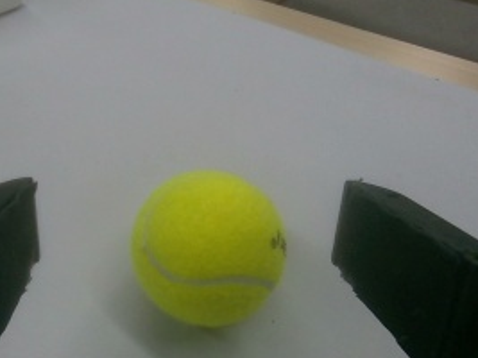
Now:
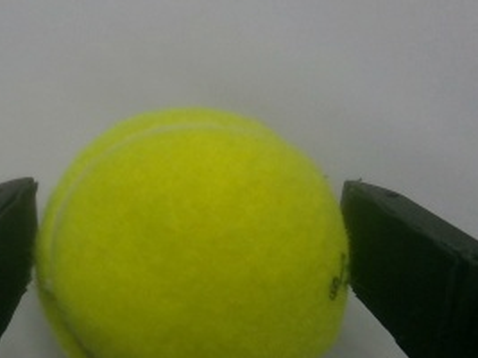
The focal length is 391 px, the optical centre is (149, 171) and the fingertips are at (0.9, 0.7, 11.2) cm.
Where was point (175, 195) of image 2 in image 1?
[204, 197]
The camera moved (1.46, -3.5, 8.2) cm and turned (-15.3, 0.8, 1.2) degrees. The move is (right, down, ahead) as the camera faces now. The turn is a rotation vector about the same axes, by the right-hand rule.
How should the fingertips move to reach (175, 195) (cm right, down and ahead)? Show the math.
Match in image 1: (204, 197)
Lens distortion: small
With the camera's turn undone = (204, 197) rotated by (15.3, -0.8, -1.2) degrees = (199, 90)
Shift in y = 90 − 195 = -105 px
Pixels from centre = 90 − 171 = -81 px
Depth = (focal length × move down − pixels from centre × move ahead) ÷ shift = (391 × (-3.5) − (-81) × 8.2) ÷ (-105) = (-1368.5 − (-664.2)) ÷ (-105) = -704.3 ÷ (-105) = 6.7 cm
Right of the camera = (x − centre x) × depth ÷ focal length = (175 − 149) × 6.7 ÷ 391 = 0.4 cm
Down from the camera = (y − centre y) × depth ÷ focal length = (195 − 171) × 6.7 ÷ 391 = 0.4 cm
From the fingertips = (right, down, depth) − fingertips = (0.4, 0.4, 6.7) − (0.9, 0.7, 11.2) = (-0.5, -0.3, -4.5) cm
Between the fingers? maybe
